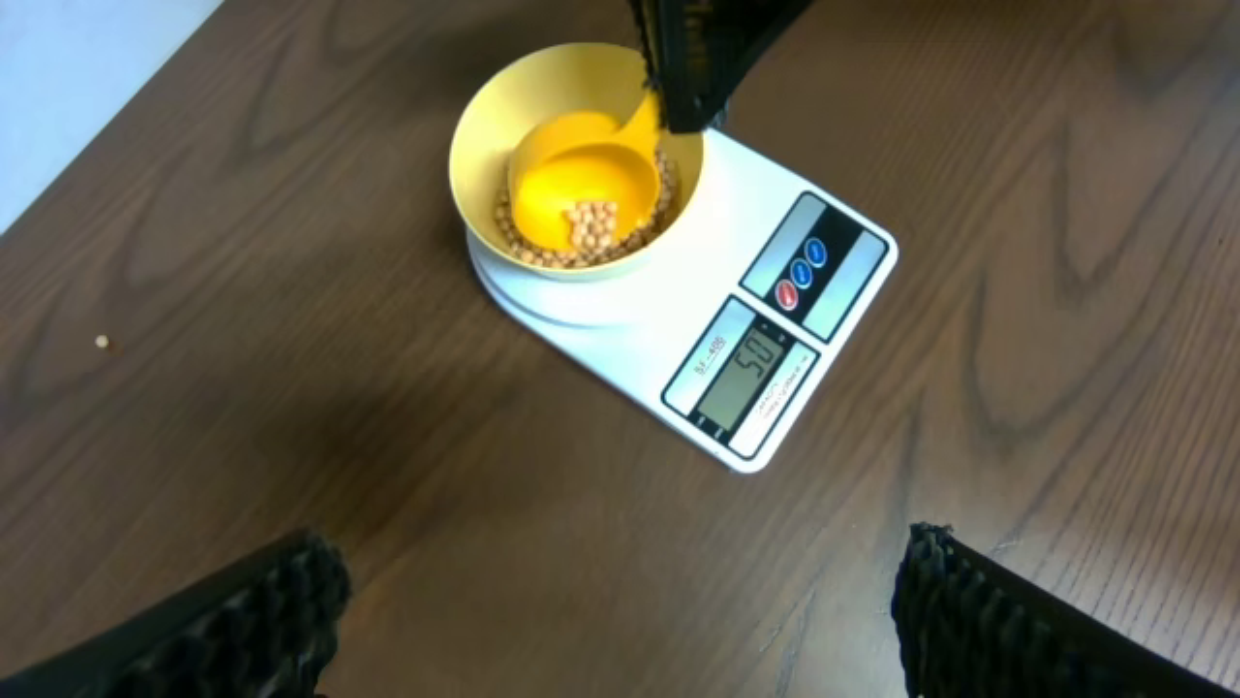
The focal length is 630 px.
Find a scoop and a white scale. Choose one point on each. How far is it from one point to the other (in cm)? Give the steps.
Scoop: pixel (584, 161), depth: about 26.0 cm
White scale: pixel (712, 332), depth: about 31.9 cm
Difference in the image plane: about 9.2 cm
Depth difference = 31.9 - 26.0 = 5.9 cm
Straight-line distance = sqrt(difference in the image plane^2 + depth difference^2) = sqrt(9.2^2 + 5.9^2) = 10.9 cm
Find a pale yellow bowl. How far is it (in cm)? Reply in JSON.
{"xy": [578, 76], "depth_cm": 31.4}
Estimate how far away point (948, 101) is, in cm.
37.3
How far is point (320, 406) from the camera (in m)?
0.347
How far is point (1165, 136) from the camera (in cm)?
35.4
